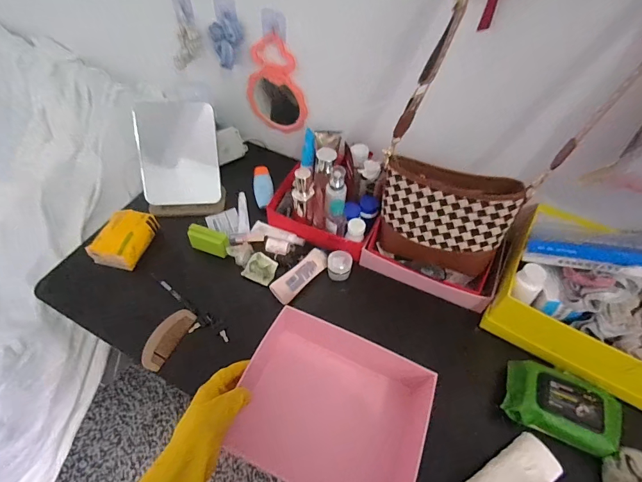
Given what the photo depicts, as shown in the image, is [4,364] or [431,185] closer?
[431,185]

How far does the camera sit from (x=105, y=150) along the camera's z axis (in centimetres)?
94.8

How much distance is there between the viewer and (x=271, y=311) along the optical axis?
68.1 centimetres

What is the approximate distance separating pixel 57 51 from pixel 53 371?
0.944 meters

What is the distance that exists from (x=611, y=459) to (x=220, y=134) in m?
0.960

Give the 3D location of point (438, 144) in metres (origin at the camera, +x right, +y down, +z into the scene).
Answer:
(0.243, -0.199, 0.745)

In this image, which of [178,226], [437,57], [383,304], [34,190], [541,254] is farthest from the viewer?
[34,190]

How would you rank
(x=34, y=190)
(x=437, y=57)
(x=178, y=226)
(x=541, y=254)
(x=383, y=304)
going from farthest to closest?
(x=34, y=190) → (x=178, y=226) → (x=383, y=304) → (x=541, y=254) → (x=437, y=57)

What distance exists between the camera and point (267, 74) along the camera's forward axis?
78.9 cm

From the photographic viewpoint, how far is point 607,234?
2.059 feet

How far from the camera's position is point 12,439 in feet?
2.755

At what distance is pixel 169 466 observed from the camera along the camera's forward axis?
1.251ft

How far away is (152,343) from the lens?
25.26 inches

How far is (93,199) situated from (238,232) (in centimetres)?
42.7

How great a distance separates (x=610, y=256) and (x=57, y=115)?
1.312 meters

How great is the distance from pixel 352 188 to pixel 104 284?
0.538 meters

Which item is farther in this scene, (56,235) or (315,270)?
(56,235)

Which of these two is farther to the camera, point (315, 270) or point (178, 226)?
point (178, 226)

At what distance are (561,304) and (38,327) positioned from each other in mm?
1061

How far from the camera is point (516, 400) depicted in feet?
1.888

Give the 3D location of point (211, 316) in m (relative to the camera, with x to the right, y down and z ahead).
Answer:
(-0.209, 0.143, 0.685)

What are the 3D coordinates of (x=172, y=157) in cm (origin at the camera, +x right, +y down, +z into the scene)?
(-32.8, -18.5, 79.7)

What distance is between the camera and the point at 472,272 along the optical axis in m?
0.691
